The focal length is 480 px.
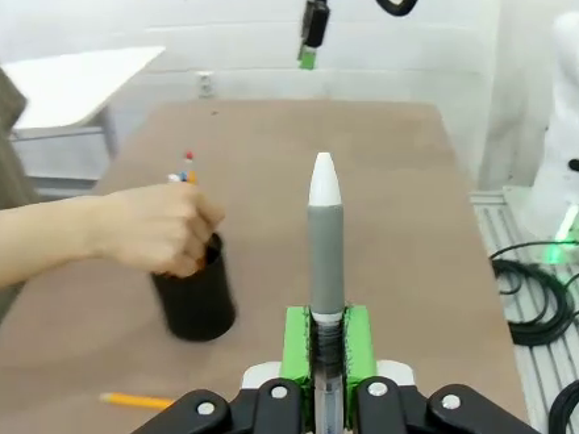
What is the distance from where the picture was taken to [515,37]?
157.7 centimetres

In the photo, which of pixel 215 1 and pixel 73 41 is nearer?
pixel 215 1

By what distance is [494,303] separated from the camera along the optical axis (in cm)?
50.0

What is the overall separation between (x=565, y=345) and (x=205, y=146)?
0.669m

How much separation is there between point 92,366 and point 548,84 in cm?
184.0

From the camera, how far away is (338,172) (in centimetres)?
73.6

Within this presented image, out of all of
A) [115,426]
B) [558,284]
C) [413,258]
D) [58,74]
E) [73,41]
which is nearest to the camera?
[115,426]

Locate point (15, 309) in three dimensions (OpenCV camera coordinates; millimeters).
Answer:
(-346, 117, 526)

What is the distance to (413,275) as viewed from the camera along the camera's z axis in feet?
1.792

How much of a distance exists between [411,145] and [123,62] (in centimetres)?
89.3

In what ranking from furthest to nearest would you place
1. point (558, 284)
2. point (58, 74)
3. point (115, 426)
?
1. point (58, 74)
2. point (558, 284)
3. point (115, 426)

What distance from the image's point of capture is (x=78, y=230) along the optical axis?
15.39 inches

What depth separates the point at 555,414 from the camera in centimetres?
50.5

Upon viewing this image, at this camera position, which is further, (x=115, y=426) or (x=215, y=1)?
(x=215, y=1)

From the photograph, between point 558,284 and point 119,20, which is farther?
point 119,20

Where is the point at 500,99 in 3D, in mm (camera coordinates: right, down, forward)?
(836, -467, 1731)

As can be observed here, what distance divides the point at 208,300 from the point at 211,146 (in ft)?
1.384

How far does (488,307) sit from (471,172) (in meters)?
1.621

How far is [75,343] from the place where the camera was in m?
0.486

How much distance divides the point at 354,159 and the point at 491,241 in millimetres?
290

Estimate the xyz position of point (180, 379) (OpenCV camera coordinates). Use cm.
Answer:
(-10.9, 16.2, 45.0)

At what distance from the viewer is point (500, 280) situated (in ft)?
2.356

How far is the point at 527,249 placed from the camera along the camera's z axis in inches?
29.83
